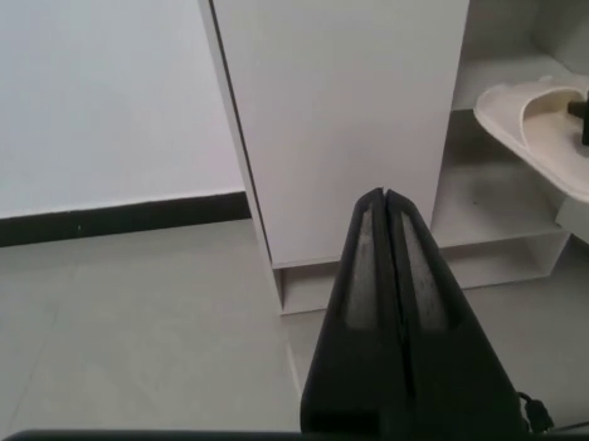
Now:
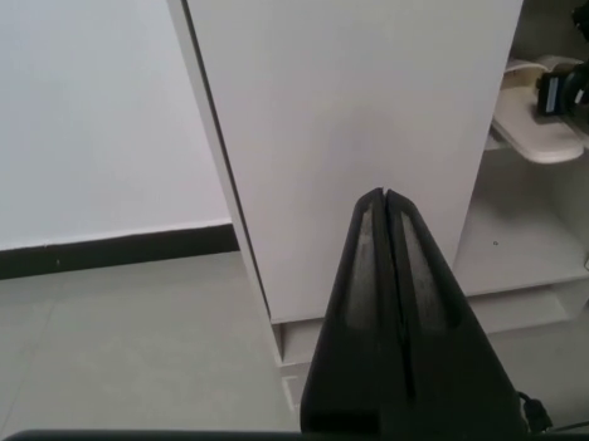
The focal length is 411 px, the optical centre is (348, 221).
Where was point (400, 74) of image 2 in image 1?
[380, 35]
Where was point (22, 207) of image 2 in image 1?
[49, 175]
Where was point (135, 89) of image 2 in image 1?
[153, 66]
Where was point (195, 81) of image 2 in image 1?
[216, 37]
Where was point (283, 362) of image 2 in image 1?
[284, 310]
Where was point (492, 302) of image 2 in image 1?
[468, 256]
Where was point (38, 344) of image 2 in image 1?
[63, 299]
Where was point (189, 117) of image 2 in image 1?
[200, 91]
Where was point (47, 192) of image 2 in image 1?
[72, 161]
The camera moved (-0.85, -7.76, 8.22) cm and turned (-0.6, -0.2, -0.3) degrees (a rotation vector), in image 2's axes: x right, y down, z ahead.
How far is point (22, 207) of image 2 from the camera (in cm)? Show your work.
In image 1: (49, 175)
Lens distortion: small
Without the rotation = (49, 175) rotated by (0.6, 0.2, 0.3) degrees = (51, 169)
Shift in y = 169 - 207 = -38 px
Pixels from centre = 169 - 221 = -52 px
Depth = (focal length × move down - pixels from centre × move ahead) / shift = (411 × (-7.76) - (-52) × 8.22) / (-38) = (-3189.36 - (-427.44)) / (-38) = -2761.92 / (-38) = 72.7 cm
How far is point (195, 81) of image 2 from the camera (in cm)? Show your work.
In image 1: (216, 37)
Lens distortion: small
Without the rotation = (216, 37) rotated by (0.6, 0.2, 0.3) degrees = (218, 31)
Shift in y = 31 - 81 = -50 px
Pixels from centre = 31 - 221 = -190 px
Depth = (focal length × move down - pixels from centre × move ahead) / shift = (411 × (-7.76) - (-190) × 8.22) / (-50) = (-3189.36 - (-1561.8)) / (-50) = -1627.56 / (-50) = 32.6 cm
